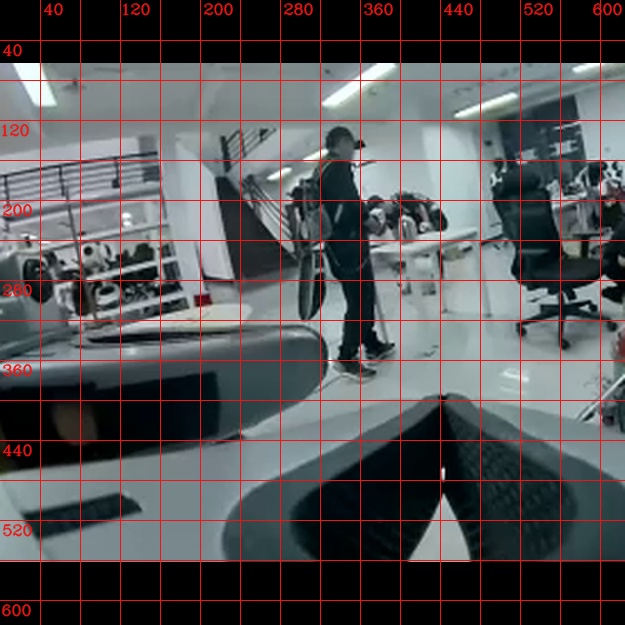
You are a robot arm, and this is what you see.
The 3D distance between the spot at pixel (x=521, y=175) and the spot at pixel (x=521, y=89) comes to 3.11 m.
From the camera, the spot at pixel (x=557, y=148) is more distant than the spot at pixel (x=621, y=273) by 1.93 m.
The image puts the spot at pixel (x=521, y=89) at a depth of 3.57 m.
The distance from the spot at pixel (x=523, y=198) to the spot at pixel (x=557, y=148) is 3.18 m.
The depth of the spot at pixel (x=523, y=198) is 1.94 m.
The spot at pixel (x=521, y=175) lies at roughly 1.94 m from the camera.
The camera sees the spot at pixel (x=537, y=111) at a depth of 3.74 m.
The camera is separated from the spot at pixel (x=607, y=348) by 1.49 m.
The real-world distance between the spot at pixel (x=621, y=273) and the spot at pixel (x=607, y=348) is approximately 0.80 m.
